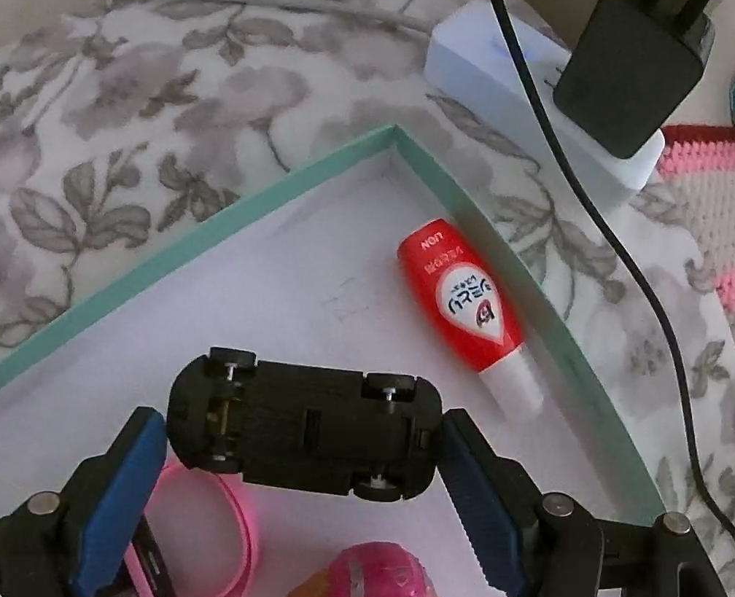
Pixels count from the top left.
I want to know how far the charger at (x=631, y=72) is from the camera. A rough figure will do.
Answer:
The picture puts the charger at (x=631, y=72) at a depth of 12 cm.
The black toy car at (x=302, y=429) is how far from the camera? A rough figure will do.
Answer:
Measured from the camera, the black toy car at (x=302, y=429) is 10 cm away.
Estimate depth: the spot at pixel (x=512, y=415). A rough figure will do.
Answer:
The distance between the camera and the spot at pixel (x=512, y=415) comes out to 14 cm.
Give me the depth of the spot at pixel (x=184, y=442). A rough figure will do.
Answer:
The camera sees the spot at pixel (x=184, y=442) at a depth of 10 cm.
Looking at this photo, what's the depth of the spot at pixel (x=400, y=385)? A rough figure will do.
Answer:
The spot at pixel (x=400, y=385) has a depth from the camera of 11 cm.
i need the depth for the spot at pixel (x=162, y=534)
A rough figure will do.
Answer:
The distance between the camera and the spot at pixel (x=162, y=534) comes out to 13 cm.
